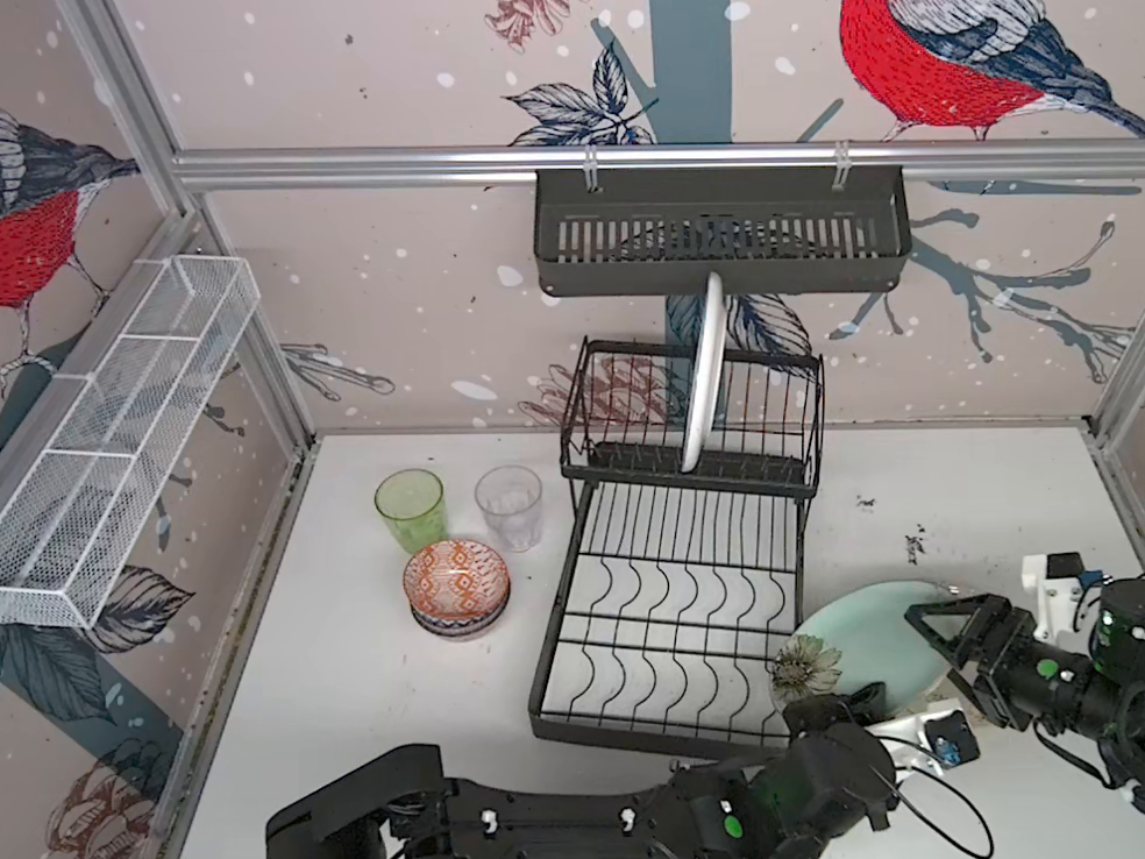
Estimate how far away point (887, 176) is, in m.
0.93
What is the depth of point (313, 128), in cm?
93.5
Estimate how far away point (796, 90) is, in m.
0.92
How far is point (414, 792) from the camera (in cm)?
45.5
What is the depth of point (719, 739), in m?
0.91
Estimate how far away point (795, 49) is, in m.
0.89
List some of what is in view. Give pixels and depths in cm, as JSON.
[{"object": "clear drinking glass", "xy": [510, 498], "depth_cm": 112.9}, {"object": "white plate", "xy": [708, 367], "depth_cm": 78.3}, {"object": "horizontal aluminium frame bar", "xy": [535, 168], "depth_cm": 92.7}]
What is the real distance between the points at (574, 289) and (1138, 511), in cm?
85.1
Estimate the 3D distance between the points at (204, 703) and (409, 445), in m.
0.43
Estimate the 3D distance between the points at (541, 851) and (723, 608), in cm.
55.6
